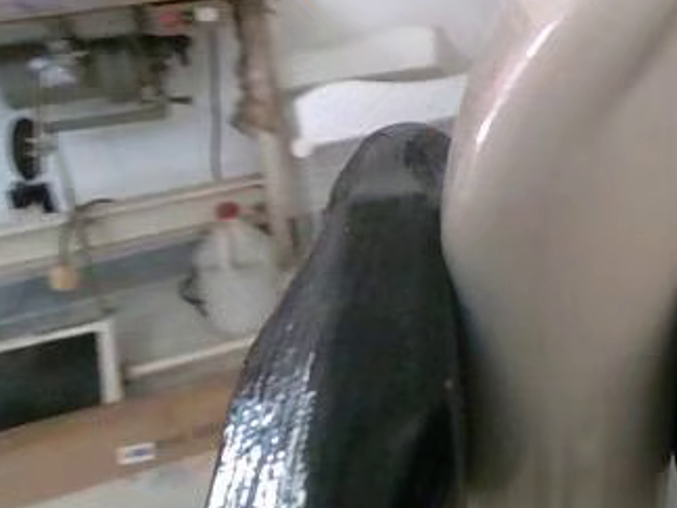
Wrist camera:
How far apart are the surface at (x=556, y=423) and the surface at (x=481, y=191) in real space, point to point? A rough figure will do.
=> 0.02 metres.
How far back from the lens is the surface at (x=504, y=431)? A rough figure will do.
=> 0.07 metres.
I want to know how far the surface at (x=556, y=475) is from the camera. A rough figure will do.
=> 0.07 metres.
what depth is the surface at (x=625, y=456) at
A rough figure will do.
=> 0.07 metres.
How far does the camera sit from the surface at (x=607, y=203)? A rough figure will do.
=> 0.06 metres.
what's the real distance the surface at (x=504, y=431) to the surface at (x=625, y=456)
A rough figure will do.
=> 0.01 metres.
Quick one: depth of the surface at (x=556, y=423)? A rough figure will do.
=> 0.07 metres.
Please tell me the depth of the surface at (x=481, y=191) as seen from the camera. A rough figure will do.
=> 0.06 metres.
